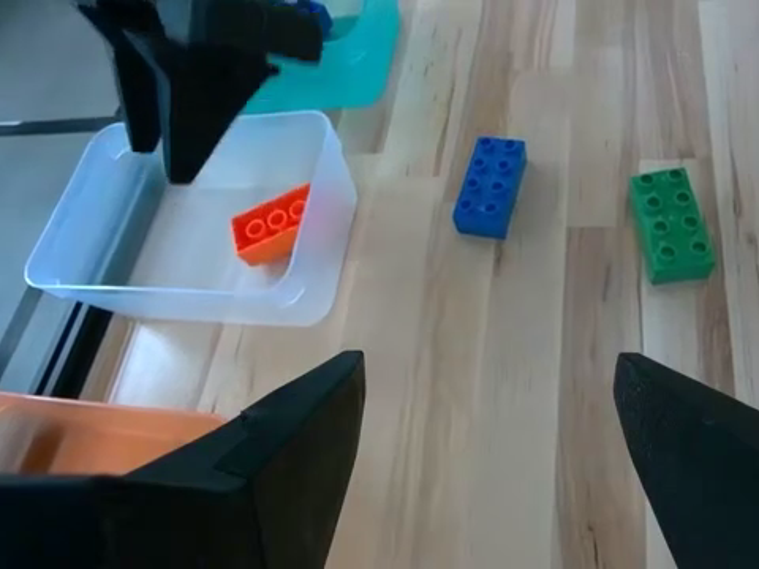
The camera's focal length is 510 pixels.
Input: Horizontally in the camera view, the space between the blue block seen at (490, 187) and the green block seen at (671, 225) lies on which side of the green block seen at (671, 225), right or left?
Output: left
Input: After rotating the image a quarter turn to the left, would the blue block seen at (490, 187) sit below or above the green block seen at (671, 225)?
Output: below
